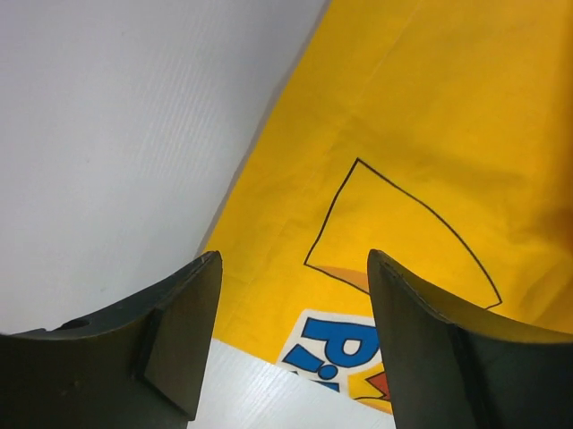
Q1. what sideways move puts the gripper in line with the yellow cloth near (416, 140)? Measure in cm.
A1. Right by 7.7 centimetres

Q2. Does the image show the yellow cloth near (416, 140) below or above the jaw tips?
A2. Above

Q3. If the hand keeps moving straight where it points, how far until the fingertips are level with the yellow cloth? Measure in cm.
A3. Approximately 9.5 centimetres

